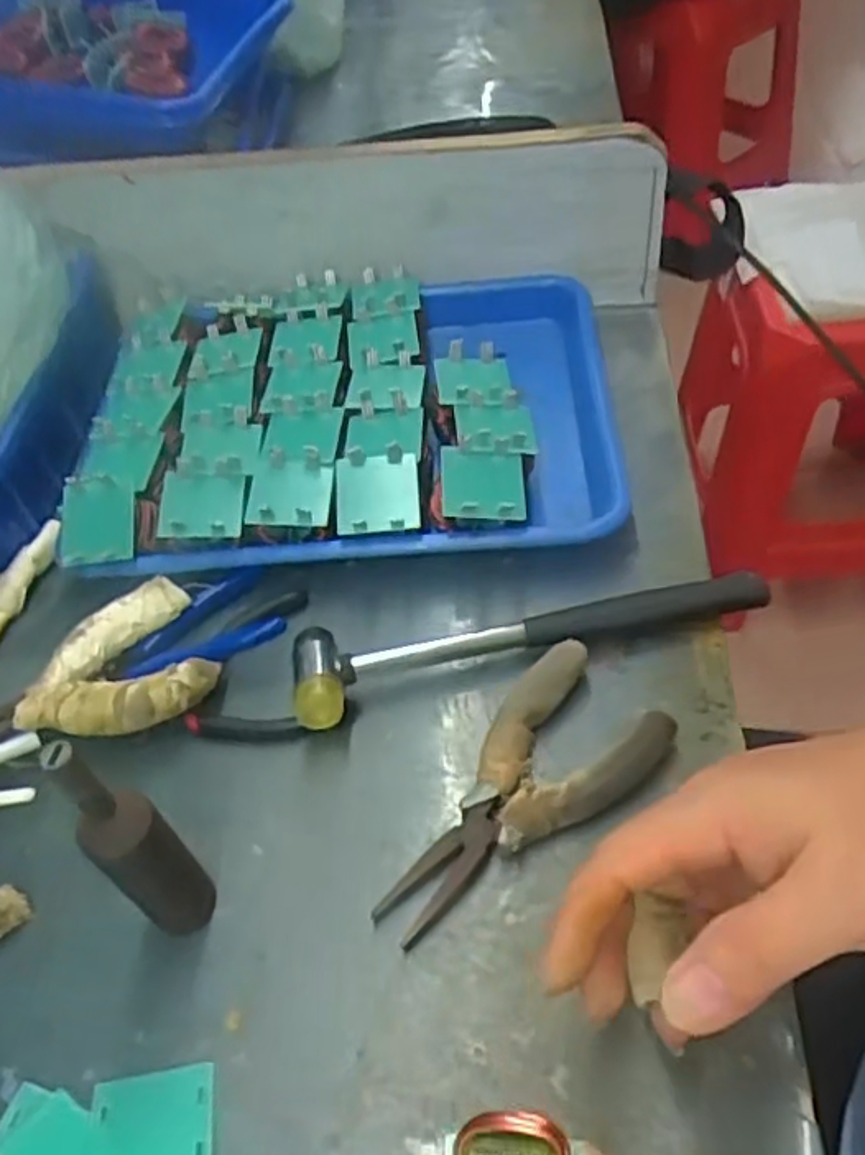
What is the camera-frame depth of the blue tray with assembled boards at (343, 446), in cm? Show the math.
Opposite edges: (63, 492), (622, 452)
True size parallel to the image plane ≈ 35.6 cm
Apparent size = √((622 - 63)² + (492 - 452)²) = 560 px
Focal length ≈ 920 px
Distance from the camera = focal length · true size / apparent size = 920 · 35.6 / 560 = 58.5 cm
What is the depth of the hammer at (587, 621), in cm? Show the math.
Opposite edges: (291, 663), (769, 603)
True size parallel to the image plane ≈ 24.6 cm
Apparent size = √((769 - 291)² + (663 - 603)²) = 482 px
Distance from the camera = focal length · true size / apparent size = 920 · 24.6 / 482 = 47.0 cm
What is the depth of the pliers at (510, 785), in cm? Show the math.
Opposite edges: (404, 952), (644, 714)
True size parallel to the image plane ≈ 15.6 cm
Apparent size = √((644 - 404)² + (952 - 714)²) = 338 px
Distance from the camera = focal length · true size / apparent size = 920 · 15.6 / 338 = 42.5 cm
